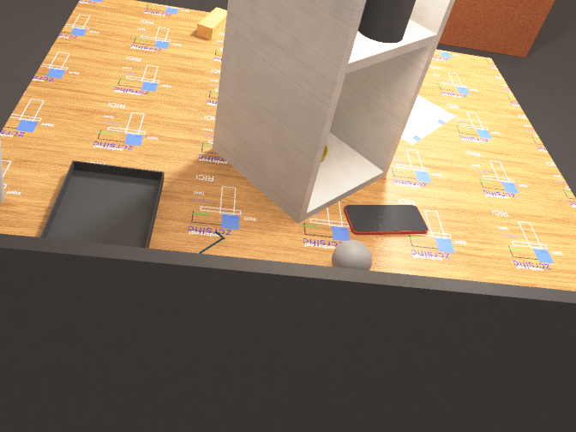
> Tell me which of the tray at pixel column 105, row 205 and the surface at column 193, row 154 is more distant from the lens. Format: JSON
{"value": "surface at column 193, row 154"}
> From the camera, how far is the phone at pixel column 385, row 219, in cm? Format: JSON
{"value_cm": 104.2}
> Find the distance between the surface at column 278, row 137 and the camera. (Unit: cm) Format: JSON
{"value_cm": 95.1}
> What's the depth to the ball at pixel column 351, row 255, in cm? Format: JSON
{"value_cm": 88.3}
> Which of the surface at column 247, row 159 and the surface at column 141, row 342 is at the front, depth-wise? Format: JSON
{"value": "surface at column 141, row 342"}
> How far into the scene is the surface at column 284, row 18, counting from the camera, in cm? Format: JSON
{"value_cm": 83.2}
> What is the direct line distance between the surface at column 369, row 179 and the tray at pixel column 105, row 205, in cm? Format: JSON
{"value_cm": 50.5}
